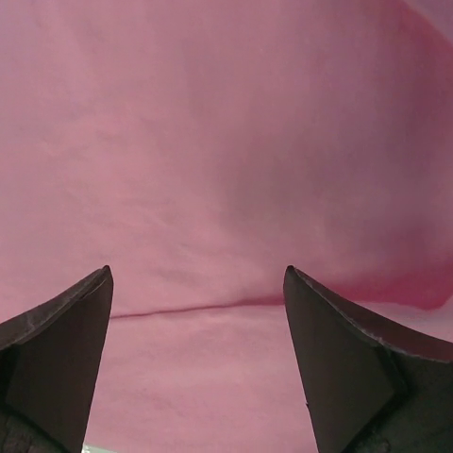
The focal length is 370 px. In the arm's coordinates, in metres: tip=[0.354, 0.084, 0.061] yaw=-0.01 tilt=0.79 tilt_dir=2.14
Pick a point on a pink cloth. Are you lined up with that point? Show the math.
Pink cloth: pixel (198, 146)
Going straight down, the gripper lands at: (245, 247)
Offset right in the picture ≈ -0.027 m
Offset up in the picture ≈ 0.052 m
Picture right, in the arm's axes = (cos(yaw), sin(yaw)) = (cos(-0.01), sin(-0.01)) = (1.000, -0.010)
Picture up, in the arm's axes = (-sin(yaw), cos(yaw)) = (0.010, 1.000)
Move = offset right * picture right + offset up * picture up = -0.027 * (1.000, -0.010) + 0.052 * (0.010, 1.000) = (-0.026, 0.052) m
New position = tip + move = (0.354, 0.084) + (-0.026, 0.052) = (0.328, 0.136) m
Distance to move = sqrt((-0.026)^2 + 0.052^2) = 0.058 m
Lined up (within 0.02 m)? 0.058 >= 0.02, so no
